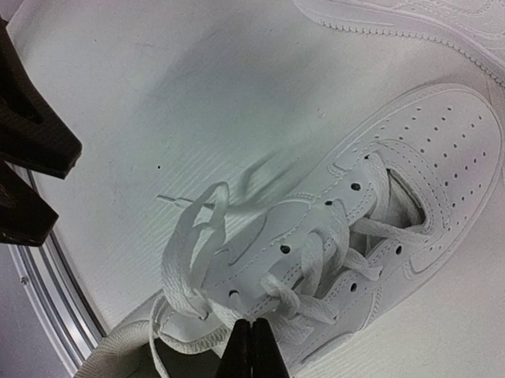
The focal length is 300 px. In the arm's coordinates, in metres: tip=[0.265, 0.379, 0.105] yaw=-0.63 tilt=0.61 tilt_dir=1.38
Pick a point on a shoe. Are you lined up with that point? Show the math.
Shoe: at (387, 207)
Where the gripper would land if lowered straight down: (302, 265)
Offset right in the picture ≈ 0.046 m
Offset up in the picture ≈ 0.040 m
Picture right, in the arm's axes = (cos(yaw), sin(yaw)) = (cos(-0.63), sin(-0.63)) = (0.808, -0.589)
Picture up, in the arm's axes = (-sin(yaw), cos(yaw)) = (0.589, 0.808)
Move = offset right · picture right + offset up · picture up = 0.046 · (0.808, -0.589) + 0.040 · (0.589, 0.808) = (0.061, 0.005) m
Goal = tip + move = (0.265, 0.379) + (0.061, 0.005) = (0.326, 0.384) m
Length of the move = √(0.061² + 0.005²) = 0.061 m
Lined up (within 0.02 m)? 0.061 ≥ 0.02, so no
